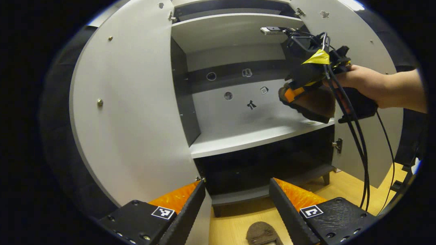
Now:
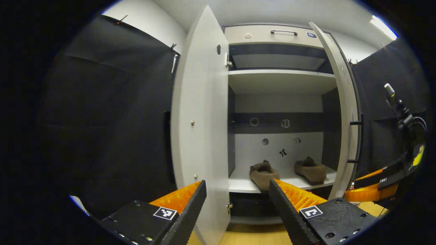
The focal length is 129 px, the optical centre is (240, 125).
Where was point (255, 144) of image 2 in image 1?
[217, 100]
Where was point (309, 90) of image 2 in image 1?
[265, 37]
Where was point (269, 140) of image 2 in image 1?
[232, 93]
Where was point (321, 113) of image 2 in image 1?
[284, 60]
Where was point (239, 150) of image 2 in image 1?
[201, 110]
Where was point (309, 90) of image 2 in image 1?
[266, 37]
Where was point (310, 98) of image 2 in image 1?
[269, 47]
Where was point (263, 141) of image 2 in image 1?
[225, 95]
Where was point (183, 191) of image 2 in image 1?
on the gripper
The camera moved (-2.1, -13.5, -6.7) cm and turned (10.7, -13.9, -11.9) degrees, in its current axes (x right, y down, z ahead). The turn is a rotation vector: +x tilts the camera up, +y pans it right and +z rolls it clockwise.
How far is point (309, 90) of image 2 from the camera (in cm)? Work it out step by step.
Match in image 1: (266, 37)
Lens distortion: too large to triangulate
Depth by eye ≈ 56.2 cm
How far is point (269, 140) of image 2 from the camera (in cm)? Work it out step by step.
Match in image 1: (232, 93)
Lens distortion: too large to triangulate
Depth by eye ≈ 63.7 cm
